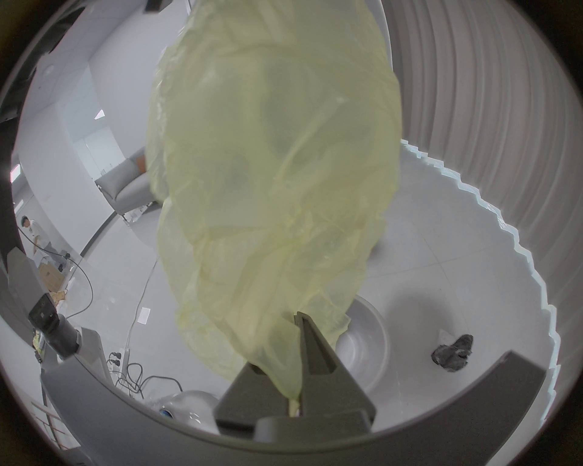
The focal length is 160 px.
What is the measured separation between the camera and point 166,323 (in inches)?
22.14

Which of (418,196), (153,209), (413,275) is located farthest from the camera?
(153,209)

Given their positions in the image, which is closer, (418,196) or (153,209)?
(418,196)

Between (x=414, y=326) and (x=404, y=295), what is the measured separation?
0.375 ft

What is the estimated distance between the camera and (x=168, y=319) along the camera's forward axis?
22.69 inches

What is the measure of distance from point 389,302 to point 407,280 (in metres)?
0.117

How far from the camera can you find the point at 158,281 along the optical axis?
754 millimetres

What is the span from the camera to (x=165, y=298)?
0.664 meters

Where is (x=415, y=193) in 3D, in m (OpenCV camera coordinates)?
(0.800, -0.261, 0.838)

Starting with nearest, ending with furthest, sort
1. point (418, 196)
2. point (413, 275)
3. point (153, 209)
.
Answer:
point (413, 275) < point (418, 196) < point (153, 209)

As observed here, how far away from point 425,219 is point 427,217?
0.023m

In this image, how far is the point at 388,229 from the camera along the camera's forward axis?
0.691 metres

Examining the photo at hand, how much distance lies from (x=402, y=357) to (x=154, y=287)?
4.015 feet

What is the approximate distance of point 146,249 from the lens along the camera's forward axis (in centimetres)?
101.3

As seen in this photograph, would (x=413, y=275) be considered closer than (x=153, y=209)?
Yes

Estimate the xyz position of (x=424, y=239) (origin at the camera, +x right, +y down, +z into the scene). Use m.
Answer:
(0.621, 0.027, 0.602)

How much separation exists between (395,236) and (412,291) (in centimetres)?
27.3

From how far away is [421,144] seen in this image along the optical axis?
3.758ft

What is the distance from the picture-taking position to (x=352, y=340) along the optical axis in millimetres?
402

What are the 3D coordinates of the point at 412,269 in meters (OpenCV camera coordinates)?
(0.483, 0.143, 0.528)

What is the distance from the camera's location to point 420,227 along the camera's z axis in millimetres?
654

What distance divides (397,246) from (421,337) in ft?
1.265
